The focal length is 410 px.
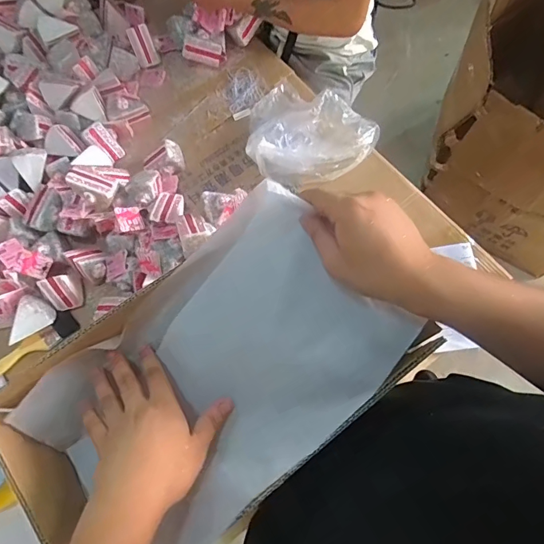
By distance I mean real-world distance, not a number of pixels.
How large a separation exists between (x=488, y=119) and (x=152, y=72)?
3.004 ft

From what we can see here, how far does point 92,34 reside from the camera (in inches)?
39.44

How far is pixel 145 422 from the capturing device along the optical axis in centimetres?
36.6

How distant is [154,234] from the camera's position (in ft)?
2.672

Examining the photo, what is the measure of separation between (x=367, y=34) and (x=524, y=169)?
1.864ft

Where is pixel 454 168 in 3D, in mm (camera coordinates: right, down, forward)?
(583, -331, 1320)

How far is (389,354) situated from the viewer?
1.272ft

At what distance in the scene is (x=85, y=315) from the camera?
0.847 meters

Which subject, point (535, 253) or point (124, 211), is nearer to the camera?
point (124, 211)

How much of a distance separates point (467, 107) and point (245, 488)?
1.275 m

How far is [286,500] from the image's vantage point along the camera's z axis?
45.3cm

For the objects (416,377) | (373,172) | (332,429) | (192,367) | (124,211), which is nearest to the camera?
(332,429)

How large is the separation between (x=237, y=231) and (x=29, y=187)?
0.663 meters

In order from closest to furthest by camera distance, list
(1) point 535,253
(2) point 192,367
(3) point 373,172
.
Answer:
(2) point 192,367 → (3) point 373,172 → (1) point 535,253

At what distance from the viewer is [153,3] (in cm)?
113.8

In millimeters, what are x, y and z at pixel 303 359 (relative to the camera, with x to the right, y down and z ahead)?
(31, 87, 408)

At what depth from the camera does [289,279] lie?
0.416 m

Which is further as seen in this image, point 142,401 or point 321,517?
point 321,517

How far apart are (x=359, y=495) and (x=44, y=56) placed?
44.47 inches

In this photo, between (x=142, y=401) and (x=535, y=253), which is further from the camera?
(x=535, y=253)

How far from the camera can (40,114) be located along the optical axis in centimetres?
91.8

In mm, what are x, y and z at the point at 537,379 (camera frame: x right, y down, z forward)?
(241, 98, 376)

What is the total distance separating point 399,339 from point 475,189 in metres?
1.115
